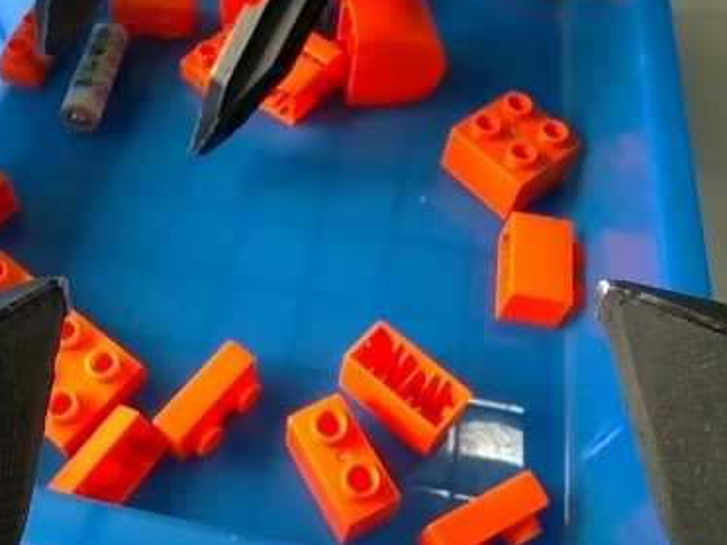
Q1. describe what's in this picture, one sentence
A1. Dark gripper fingers reach over a blue plastic tray with orange toy building bricks scattered in it, plus a small pale cylinder with markings near the upper left.

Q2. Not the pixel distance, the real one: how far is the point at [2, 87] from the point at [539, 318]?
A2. 19.4 cm.

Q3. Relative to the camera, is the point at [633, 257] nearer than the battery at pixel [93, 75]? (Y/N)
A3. Y.

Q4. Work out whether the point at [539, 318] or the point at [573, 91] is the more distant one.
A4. The point at [573, 91].

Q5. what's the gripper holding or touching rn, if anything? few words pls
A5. Nothing that I can see

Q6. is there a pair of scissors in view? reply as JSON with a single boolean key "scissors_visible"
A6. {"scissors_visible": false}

